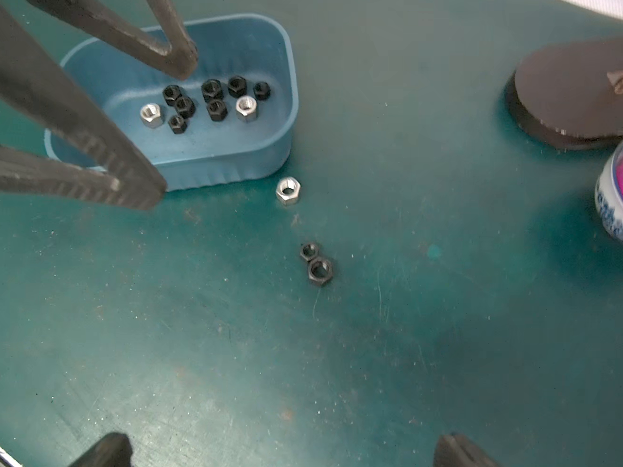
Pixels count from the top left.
Assuming the camera doesn't move, which way should the tiny black hexagonal metal nut at column 177, row 122 be pushed sideways so it sits in the horizontal centre of the image?
=> right
Is your hand currently to the right of the silver nut at column 246, row 105?
=> Yes.
Along the gripper's pointing axis, does a displacement of 27 cm bring the fingertips beyond the plane level with the silver nut at column 246, row 105?
=> No.
